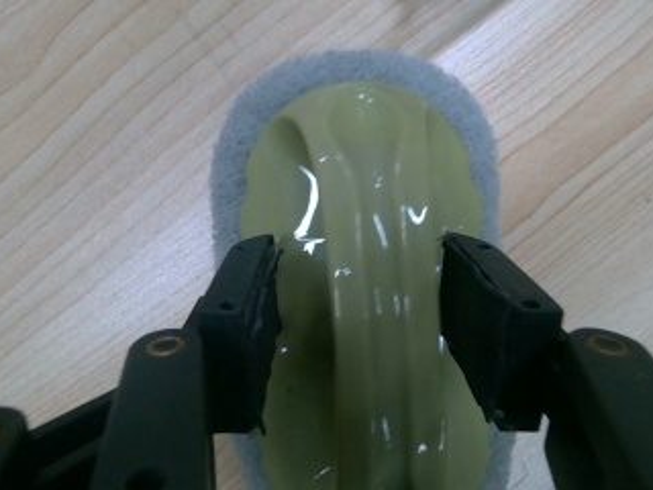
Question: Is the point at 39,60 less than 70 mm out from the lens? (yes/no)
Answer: no

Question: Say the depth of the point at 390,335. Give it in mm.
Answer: 92 mm

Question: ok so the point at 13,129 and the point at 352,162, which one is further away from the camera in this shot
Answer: the point at 13,129

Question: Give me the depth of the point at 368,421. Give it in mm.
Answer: 89 mm

